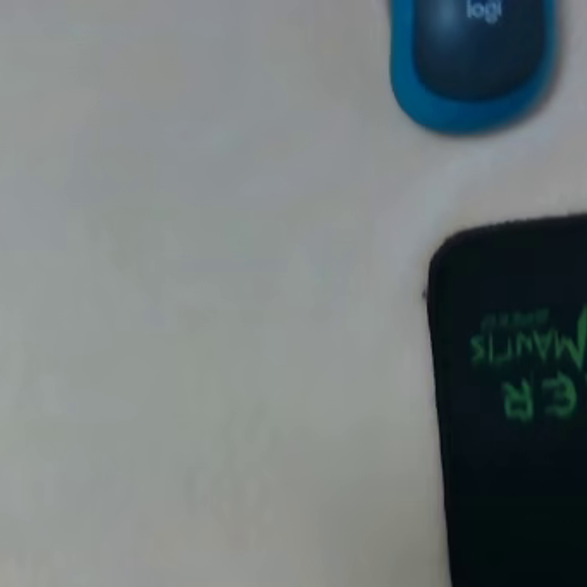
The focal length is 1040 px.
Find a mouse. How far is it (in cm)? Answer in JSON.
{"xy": [474, 61], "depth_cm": 33.6}
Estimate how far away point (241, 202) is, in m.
0.372
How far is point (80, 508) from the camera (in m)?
0.382
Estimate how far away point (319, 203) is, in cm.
37.1
